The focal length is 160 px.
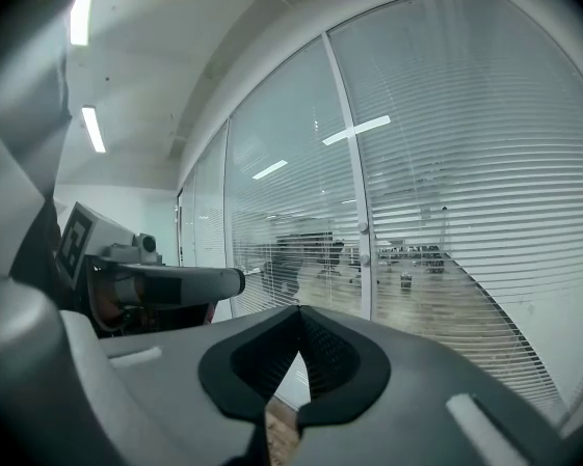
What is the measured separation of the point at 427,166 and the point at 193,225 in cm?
171.8

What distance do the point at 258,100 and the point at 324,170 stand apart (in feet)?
2.285

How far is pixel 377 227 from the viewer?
0.357m

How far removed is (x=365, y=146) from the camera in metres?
0.372

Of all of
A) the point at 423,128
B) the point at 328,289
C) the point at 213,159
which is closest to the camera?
the point at 423,128

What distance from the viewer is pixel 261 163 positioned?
67.6 cm

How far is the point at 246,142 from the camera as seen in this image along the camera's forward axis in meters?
0.772

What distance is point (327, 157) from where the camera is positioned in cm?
45.0

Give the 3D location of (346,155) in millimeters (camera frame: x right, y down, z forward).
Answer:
(155, -225, 408)

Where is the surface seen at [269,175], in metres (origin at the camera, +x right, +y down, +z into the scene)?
(-0.092, -0.237, 0.634)

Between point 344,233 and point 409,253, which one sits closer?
point 409,253

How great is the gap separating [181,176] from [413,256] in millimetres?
2757

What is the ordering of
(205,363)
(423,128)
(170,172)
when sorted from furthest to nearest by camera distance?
(170,172) → (423,128) → (205,363)

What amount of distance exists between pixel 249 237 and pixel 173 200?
7.707 feet

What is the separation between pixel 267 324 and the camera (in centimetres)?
7.8

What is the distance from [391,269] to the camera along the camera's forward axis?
0.332m

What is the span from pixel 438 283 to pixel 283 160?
2.059 feet

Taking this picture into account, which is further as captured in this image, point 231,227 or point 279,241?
point 231,227

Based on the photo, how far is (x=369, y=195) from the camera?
371 millimetres

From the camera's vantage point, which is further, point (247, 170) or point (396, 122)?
point (247, 170)

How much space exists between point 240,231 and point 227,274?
26.69 inches

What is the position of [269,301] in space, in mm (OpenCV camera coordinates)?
(-95, 288, 630)

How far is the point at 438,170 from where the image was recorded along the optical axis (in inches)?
10.14
